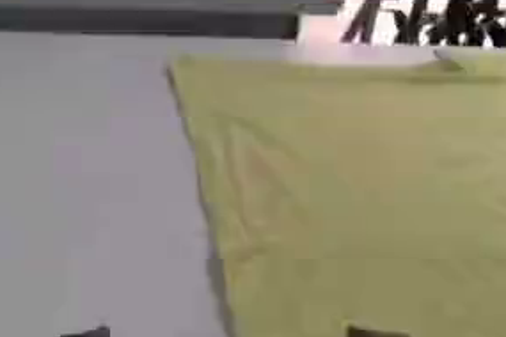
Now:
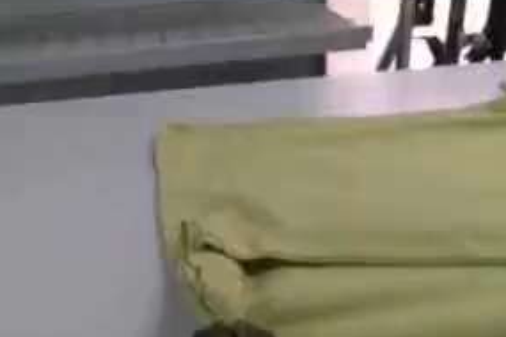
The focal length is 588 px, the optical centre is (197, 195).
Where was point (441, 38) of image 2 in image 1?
[406, 13]
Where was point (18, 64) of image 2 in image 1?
out of view
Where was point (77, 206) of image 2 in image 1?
[91, 124]
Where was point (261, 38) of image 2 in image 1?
out of view
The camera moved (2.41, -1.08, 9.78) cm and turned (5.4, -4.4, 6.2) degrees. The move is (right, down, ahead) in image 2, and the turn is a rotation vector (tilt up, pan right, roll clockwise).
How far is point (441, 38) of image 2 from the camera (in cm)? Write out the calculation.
Match in image 1: (406, 13)
Lens distortion: small
Corrected for the turn = (406, 13) rotated by (-5.4, 4.4, -6.2) degrees = (434, 44)
Parallax in x = 434 - 441 = -7 px, too small to triangulate
Depth by eye ≈ 126.6 cm
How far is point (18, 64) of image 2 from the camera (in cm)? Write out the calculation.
Match in image 1: out of view, so can't triangulate
Depth by eye ≈ 100.0 cm
